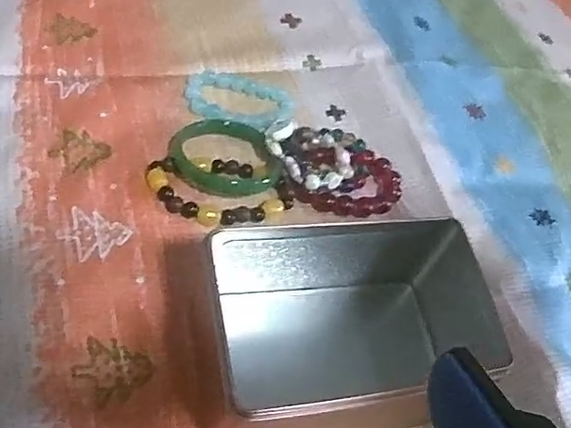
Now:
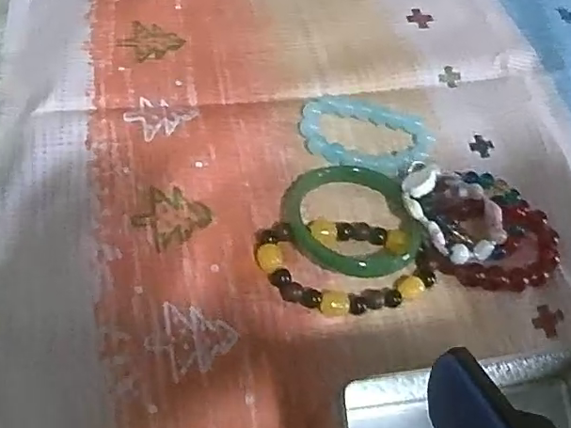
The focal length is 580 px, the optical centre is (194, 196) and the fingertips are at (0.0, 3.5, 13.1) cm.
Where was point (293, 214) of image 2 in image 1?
[177, 152]
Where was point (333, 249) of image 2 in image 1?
[209, 176]
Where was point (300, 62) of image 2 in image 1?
[189, 49]
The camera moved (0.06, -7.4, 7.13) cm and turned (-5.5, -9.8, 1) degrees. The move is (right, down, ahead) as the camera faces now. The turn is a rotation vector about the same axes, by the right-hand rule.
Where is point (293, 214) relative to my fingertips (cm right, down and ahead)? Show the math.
In image 1: (177, 152)
Lens distortion: small
Corrected for the turn = (177, 152) rotated by (5.5, 9.8, -1) degrees = (276, 94)
Shift in y = 94 - 214 = -120 px
Pixels from centre = 94 - 196 = -102 px
Depth = (focal length * move down - pixels from centre * move ahead) / shift = (580 * (-7.4) - (-102) * 7.13) / (-120) = (-4292 - (-727.26)) / (-120) = -3564.74 / (-120) = 29.7 cm
Right of the camera: about 5.2 cm
Down from the camera: about 1.0 cm
From the fingertips = (right, down, depth) - fingertips = (5.2, 1.0, 29.7) - (0.0, 3.5, 13.1) = (5.2, -2.5, 16.6) cm
Between the fingers? no
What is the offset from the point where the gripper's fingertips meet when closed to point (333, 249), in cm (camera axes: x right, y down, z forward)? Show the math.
In image 1: (209, 176)
Lens distortion: small
Corrected for the turn = (209, 176) rotated by (5.5, 9.8, -1) degrees = (309, 118)
Shift in y = 118 - 249 = -131 px
Pixels from centre = 118 - 196 = -78 px
Depth = (focal length * move down - pixels from centre * move ahead) / shift = (580 * (-7.4) - (-78) * 7.13) / (-131) = (-4292 - (-556.14)) / (-131) = -3735.86 / (-131) = 28.5 cm
Right of the camera: about 7.0 cm
Down from the camera: about 2.7 cm
From the fingertips = (right, down, depth) - fingertips = (7.0, 2.7, 28.5) - (0.0, 3.5, 13.1) = (7.0, -0.8, 15.4) cm
Between the fingers? no
